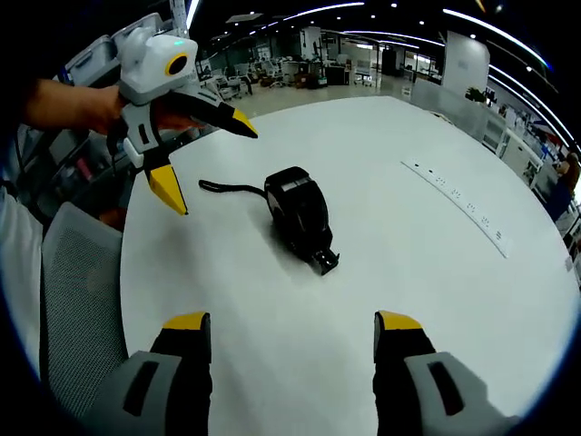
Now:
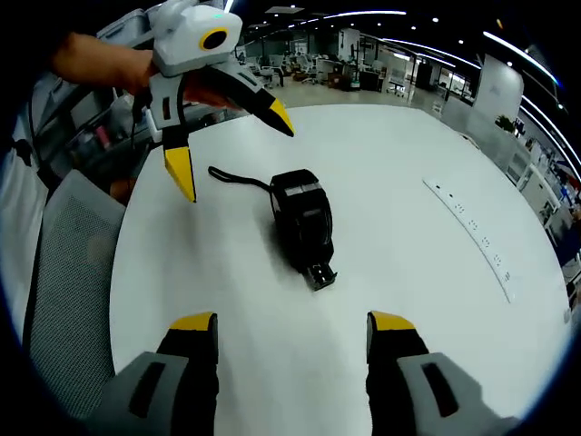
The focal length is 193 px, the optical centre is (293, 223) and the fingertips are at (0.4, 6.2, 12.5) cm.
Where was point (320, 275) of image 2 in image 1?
[324, 260]
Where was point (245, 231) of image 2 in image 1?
[244, 234]
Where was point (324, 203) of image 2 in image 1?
[318, 193]
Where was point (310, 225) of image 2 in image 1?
[309, 214]
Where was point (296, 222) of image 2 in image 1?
[296, 215]
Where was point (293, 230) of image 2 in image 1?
[294, 223]
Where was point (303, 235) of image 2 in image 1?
[304, 225]
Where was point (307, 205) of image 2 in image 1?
[303, 197]
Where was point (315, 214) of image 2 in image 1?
[310, 204]
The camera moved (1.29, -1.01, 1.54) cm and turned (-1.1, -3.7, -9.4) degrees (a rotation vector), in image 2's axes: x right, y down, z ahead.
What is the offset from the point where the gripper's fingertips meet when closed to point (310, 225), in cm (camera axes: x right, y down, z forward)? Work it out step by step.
Same point in image 1: (309, 214)
Lens distortion: small
With the camera's turn undone = (309, 214) rotated by (1.1, 3.7, 9.4) degrees = (323, 214)
Disparity in x = 323 - 310 = 13 px
Pixels from centre = 323 - 293 = 30 px
Depth = (focal length · move right - pixels from centre · move ahead) / disparity = (193 · 1.29 - 30 · 1.54) / 13 = (248.97 - 46.2) / 13 = 202.77 / 13 = 15.6 cm
Right of the camera = (x - centre x) · depth / focal length = (310 - 293) · 15.6 / 193 = 1.4 cm
Down from the camera = (y - centre y) · depth / focal length = (225 - 223) · 15.6 / 193 = 0.2 cm
From the fingertips = (right, down, depth) - fingertips = (1.4, 0.2, 15.6) - (0.4, 6.2, 12.5) = (1.0, -6.0, 3.1) cm
Between the fingers? no
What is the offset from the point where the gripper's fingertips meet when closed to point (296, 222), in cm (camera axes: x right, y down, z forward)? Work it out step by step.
Same point in image 1: (296, 215)
Lens distortion: small
With the camera's turn undone = (296, 215) rotated by (1.1, 3.7, 9.4) degrees = (310, 213)
Disparity in x = 310 - 296 = 14 px
Pixels from centre = 310 - 293 = 17 px
Depth = (focal length · move right - pixels from centre · move ahead) / disparity = (193 · 1.29 - 17 · 1.54) / 14 = (248.97 - 26.18) / 14 = 222.79 / 14 = 15.9 cm
Right of the camera = (x - centre x) · depth / focal length = (296 - 293) · 15.9 / 193 = 0.2 cm
Down from the camera = (y - centre y) · depth / focal length = (222 - 223) · 15.9 / 193 = -0.1 cm
From the fingertips = (right, down, depth) - fingertips = (0.2, -0.1, 15.9) - (0.4, 6.2, 12.5) = (-0.2, -6.3, 3.4) cm
Between the fingers? no
